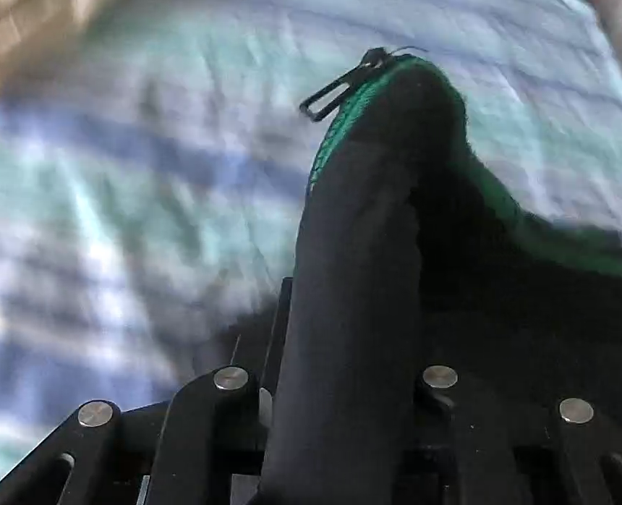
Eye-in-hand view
**Question:** Point to the striped bed, then give the depth in millimetres.
**Answer:** (116, 147), 324 millimetres

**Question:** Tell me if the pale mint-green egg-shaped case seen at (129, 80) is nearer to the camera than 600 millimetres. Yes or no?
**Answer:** The camera can't see the pale mint-green egg-shaped case from here.

